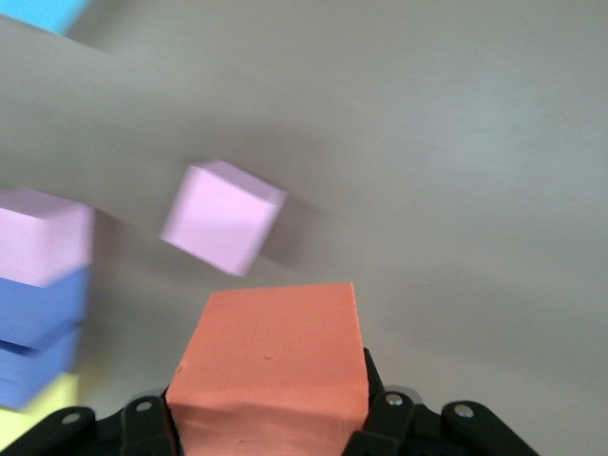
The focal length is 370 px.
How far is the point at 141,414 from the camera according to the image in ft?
0.351

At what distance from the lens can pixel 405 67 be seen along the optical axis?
28.5 centimetres

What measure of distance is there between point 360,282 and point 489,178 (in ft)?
0.461

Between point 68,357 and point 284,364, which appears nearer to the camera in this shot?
point 284,364

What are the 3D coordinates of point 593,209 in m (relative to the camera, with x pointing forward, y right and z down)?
(0.300, 0.237, -0.016)

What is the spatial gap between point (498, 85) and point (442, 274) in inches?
6.31

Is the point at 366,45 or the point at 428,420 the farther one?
the point at 366,45

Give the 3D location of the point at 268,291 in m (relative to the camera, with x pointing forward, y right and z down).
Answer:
(0.157, -0.016, 0.026)

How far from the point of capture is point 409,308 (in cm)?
33.7

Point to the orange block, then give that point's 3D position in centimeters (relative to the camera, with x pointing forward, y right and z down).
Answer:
[271,366], at (11.3, -1.1, 4.2)

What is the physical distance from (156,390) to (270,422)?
33.3 centimetres

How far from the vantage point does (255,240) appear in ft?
0.890

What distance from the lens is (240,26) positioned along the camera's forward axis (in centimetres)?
28.8

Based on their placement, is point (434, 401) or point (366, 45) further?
point (434, 401)

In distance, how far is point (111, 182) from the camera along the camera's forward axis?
1.084 feet

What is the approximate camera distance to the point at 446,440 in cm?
10.1

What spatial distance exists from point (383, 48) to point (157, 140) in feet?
0.662

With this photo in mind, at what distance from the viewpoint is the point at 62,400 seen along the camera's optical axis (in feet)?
1.279
